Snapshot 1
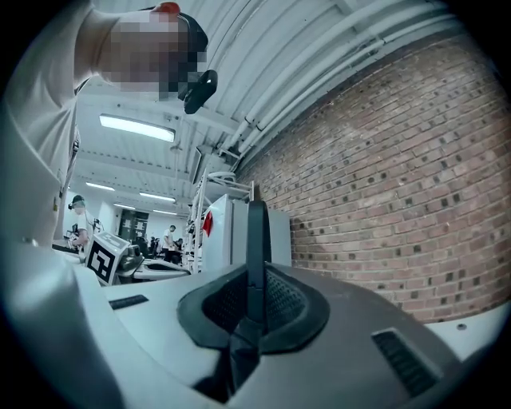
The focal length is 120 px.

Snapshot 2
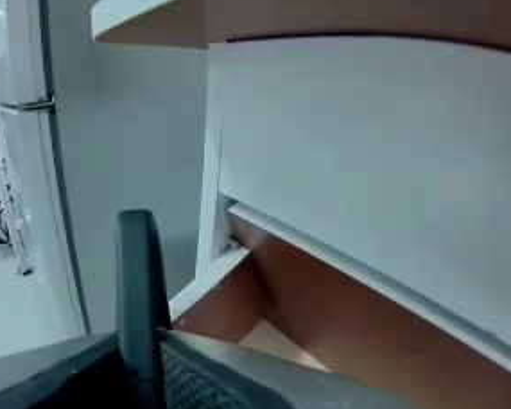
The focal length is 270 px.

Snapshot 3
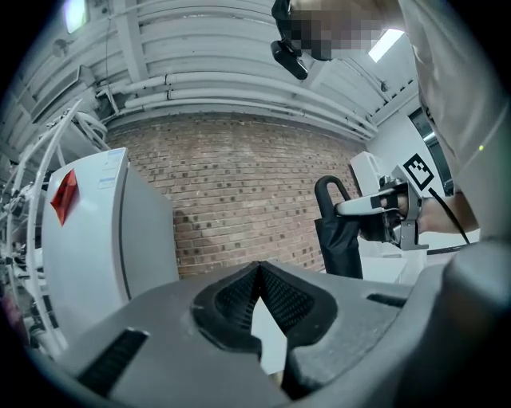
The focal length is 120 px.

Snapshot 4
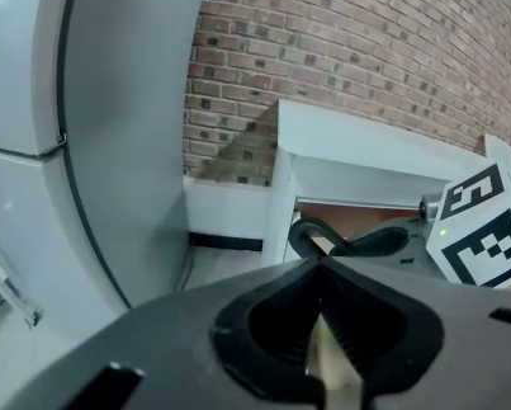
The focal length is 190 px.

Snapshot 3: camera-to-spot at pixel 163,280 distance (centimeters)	43
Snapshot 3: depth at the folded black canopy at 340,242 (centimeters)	18
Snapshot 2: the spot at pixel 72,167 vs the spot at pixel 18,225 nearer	spot at pixel 72,167
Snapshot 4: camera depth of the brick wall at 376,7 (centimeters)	39
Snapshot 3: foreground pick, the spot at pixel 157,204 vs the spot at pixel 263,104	spot at pixel 157,204
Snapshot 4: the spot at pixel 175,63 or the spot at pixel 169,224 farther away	spot at pixel 169,224
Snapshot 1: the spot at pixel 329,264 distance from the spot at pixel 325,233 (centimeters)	22
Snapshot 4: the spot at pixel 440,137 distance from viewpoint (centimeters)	66
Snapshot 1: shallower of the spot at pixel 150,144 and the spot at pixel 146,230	spot at pixel 150,144
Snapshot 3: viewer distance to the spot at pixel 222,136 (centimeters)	107
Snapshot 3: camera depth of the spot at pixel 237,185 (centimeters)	97
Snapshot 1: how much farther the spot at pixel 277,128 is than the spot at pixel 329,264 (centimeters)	70
